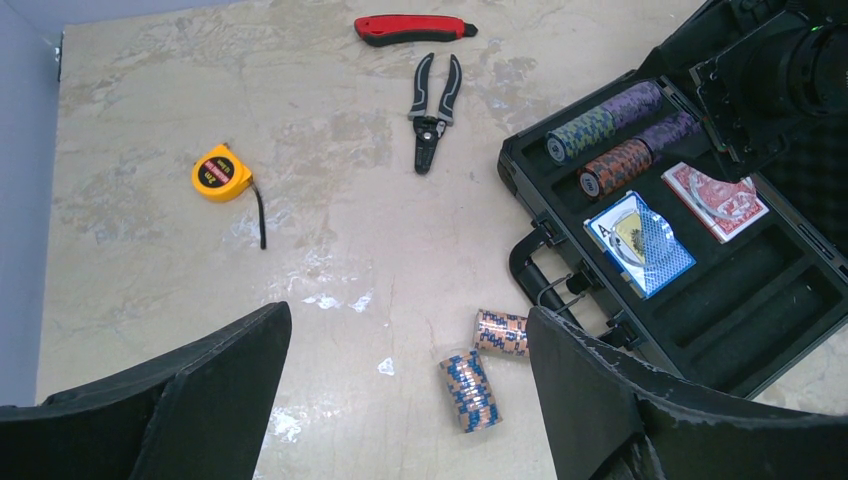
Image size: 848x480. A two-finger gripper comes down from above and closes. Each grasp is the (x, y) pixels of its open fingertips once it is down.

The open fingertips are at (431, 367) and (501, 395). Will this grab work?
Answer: Yes

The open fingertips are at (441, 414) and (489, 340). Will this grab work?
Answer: No

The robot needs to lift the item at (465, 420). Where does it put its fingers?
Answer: [[432, 353], [497, 376]]

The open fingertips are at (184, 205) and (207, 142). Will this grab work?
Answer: No

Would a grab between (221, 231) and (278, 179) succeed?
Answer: No

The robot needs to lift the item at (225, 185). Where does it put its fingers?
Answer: [[194, 199], [250, 159]]

